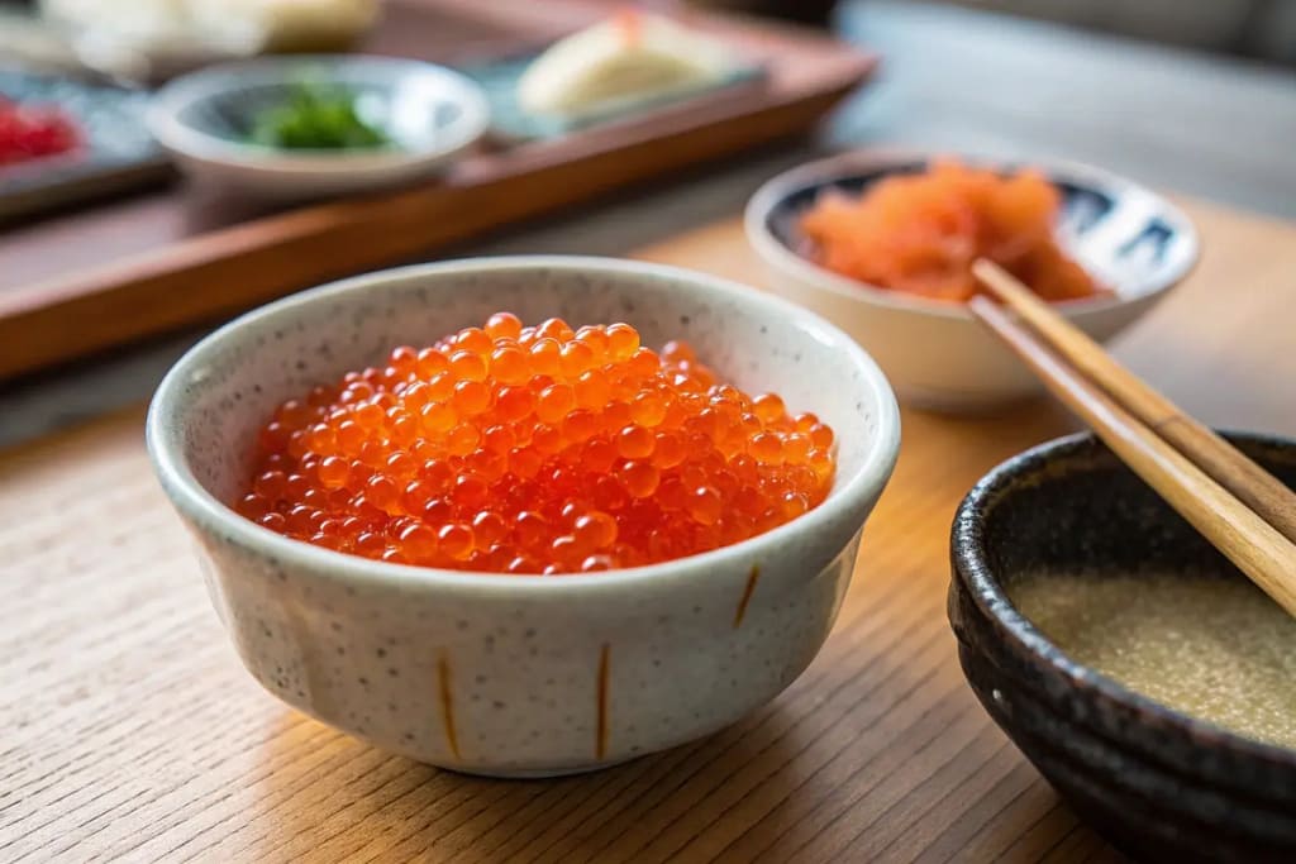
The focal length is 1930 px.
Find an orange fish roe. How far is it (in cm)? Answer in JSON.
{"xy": [533, 457], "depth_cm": 30.0}
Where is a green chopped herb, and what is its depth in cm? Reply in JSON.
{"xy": [317, 122], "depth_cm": 56.8}
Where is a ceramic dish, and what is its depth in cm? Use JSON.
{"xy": [500, 625], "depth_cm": 26.9}
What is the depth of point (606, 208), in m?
0.593
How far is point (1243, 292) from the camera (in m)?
0.525
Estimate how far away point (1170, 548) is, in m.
0.337
